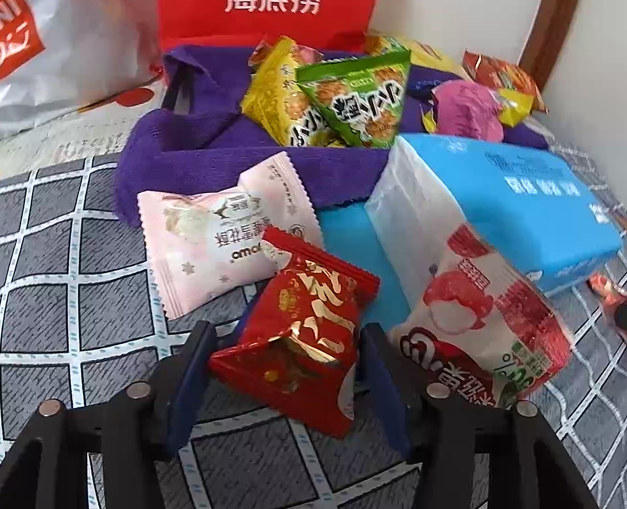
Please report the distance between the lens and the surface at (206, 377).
approx. 9.4 cm
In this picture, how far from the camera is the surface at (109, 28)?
approx. 19.2 cm
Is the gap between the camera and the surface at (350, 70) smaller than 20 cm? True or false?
true
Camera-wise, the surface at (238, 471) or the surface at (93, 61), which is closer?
the surface at (238, 471)
